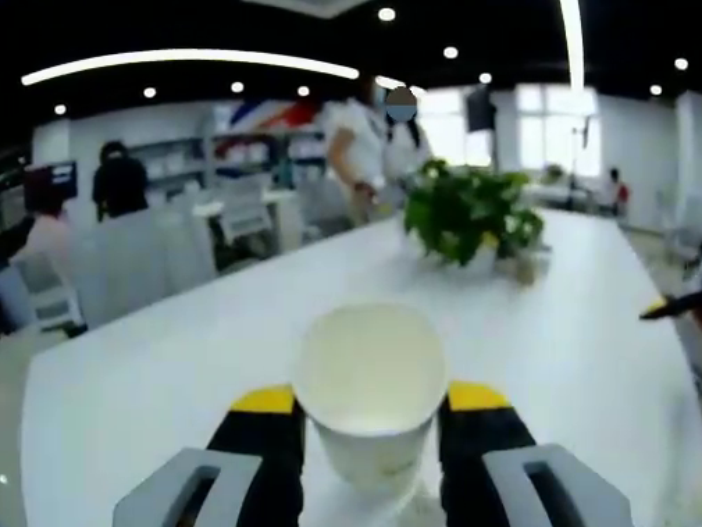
Can you tell me whether the spot at column 319, row 412 or the spot at column 186, row 120 is closer to the camera? Tell me briefly.
Should be the spot at column 319, row 412.
Give the depth of the spot at column 567, row 276 relative to the camera. Tell me briefly.
68 centimeters or so.
Estimate how far from the lens the spot at column 209, row 116 is. Tell me briefly.
Roughly 422 centimeters.
Would you say the spot at column 484, row 150 lies more than 1000 centimeters from where the camera is? Yes or no?
No
Hey, which is nearer the camera, the spot at column 128, row 360 or the spot at column 210, row 160? Answer in a sentence.
Pretty sure it's the spot at column 128, row 360.
